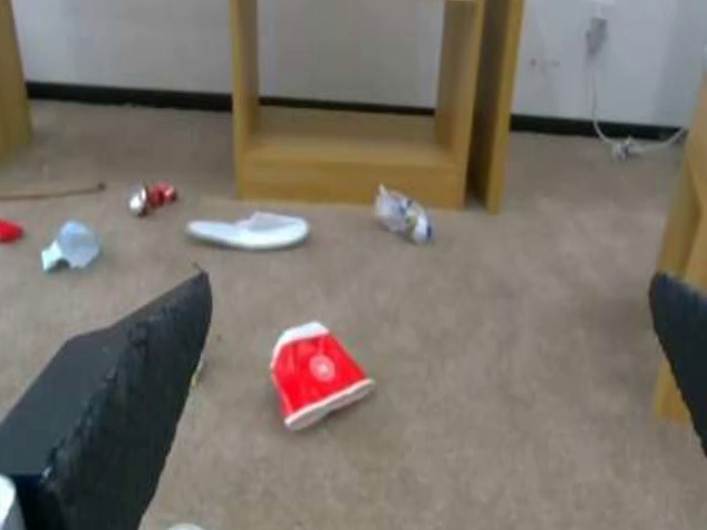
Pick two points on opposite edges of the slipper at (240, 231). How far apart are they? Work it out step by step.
True size ≈ 25.8 cm
Opposite edges: (186, 231), (308, 231)
Size in pixels = 308 − 186 = 122 px
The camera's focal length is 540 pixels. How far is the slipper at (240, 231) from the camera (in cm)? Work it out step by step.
Depth = focal length × true size / size in pixels = 540 × 25.8 / 122 = 114.2 cm
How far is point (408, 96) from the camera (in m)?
1.925
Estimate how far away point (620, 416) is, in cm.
86.9
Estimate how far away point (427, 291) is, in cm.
109.8
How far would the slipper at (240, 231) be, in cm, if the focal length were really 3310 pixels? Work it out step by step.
Depth = focal length × true size / size in pixels = 3310 × 25.8 / 122 = 700.0 cm
